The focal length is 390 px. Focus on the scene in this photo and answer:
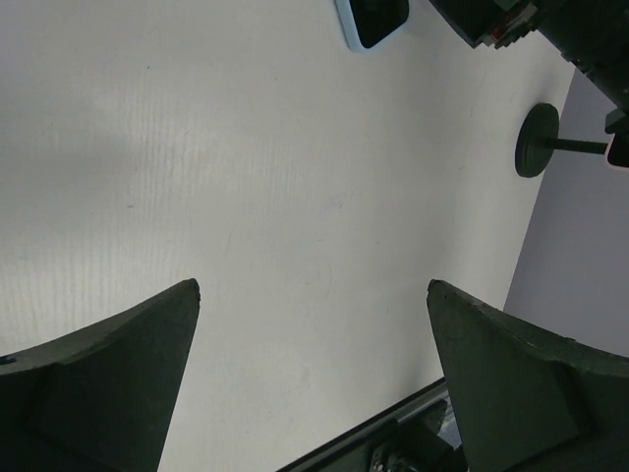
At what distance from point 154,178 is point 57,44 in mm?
83

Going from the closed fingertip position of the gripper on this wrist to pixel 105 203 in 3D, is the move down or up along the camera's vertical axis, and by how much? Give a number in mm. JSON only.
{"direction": "up", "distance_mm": 40}

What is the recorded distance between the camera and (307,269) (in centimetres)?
35.9

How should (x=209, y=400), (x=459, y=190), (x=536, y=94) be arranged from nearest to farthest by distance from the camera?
(x=209, y=400) → (x=459, y=190) → (x=536, y=94)

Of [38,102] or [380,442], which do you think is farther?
[380,442]

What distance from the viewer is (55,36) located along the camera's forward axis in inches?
7.50

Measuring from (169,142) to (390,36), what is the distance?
0.218 metres

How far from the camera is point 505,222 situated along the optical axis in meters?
0.622

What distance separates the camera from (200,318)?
29.8 cm

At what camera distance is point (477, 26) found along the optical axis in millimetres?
312

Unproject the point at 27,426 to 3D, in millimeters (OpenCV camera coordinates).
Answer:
(-46, 29, 61)

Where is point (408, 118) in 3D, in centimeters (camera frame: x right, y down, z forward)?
(9.2, -12.4, 38.6)

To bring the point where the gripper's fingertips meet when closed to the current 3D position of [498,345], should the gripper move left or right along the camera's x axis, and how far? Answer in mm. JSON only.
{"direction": "right", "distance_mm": 44}

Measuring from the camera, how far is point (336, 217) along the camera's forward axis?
0.363 meters

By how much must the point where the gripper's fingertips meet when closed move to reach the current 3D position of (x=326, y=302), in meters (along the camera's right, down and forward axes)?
(0.012, 0.044, 0.242)

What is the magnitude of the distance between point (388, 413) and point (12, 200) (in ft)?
1.722

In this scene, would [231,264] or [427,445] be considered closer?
[231,264]

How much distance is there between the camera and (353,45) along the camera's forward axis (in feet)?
1.000

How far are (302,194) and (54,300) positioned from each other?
0.625ft

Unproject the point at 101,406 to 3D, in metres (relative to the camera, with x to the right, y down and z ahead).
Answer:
(-0.046, 0.035, 0.081)

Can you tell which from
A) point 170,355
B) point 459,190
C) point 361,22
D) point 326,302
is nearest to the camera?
point 170,355

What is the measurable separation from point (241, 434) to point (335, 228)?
8.57 inches

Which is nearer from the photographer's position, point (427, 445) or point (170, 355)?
point (170, 355)

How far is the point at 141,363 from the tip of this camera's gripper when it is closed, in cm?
6.8

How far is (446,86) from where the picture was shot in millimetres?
411

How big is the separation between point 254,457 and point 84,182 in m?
0.317

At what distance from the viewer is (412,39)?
1.166ft
